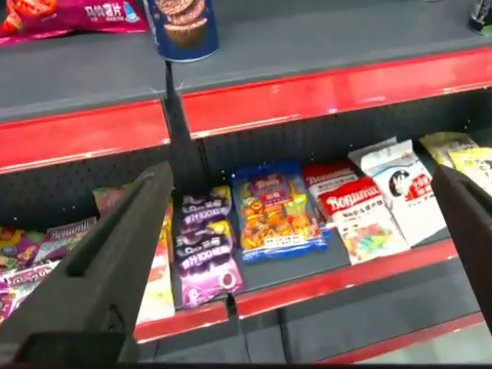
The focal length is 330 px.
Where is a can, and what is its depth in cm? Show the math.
Location: (180, 18)
Endpoints: (153, 30), (216, 30)
Span in the image = 216 − 153 = 63 px
True span ≈ 6.1 cm
Depth = focal length × true span / span in the image = 330 × 6.1 / 63 = 32.0 cm
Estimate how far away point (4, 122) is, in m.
0.264
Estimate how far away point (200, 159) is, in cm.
71.2
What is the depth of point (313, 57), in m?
0.318
